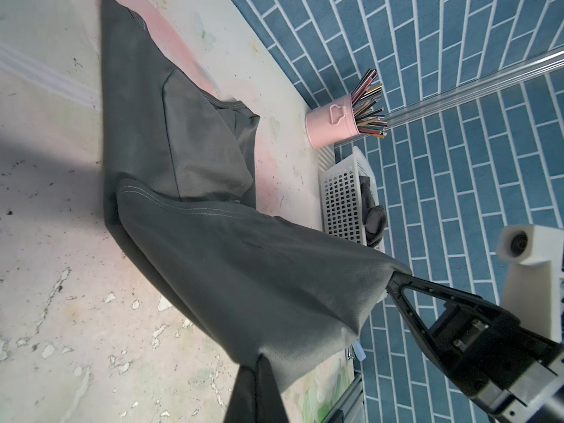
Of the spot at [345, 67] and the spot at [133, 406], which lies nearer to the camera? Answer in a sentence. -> That's the spot at [133, 406].
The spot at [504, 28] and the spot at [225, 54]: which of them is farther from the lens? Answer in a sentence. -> The spot at [504, 28] is the farther one.
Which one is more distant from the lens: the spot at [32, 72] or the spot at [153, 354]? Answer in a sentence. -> The farther one is the spot at [153, 354].
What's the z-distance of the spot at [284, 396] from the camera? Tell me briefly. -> About 37.4 centimeters from the camera.
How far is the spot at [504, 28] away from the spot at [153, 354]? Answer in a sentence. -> It's about 86.6 centimeters.
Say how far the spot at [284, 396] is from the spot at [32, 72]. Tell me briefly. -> Somewhere around 47.7 centimeters.
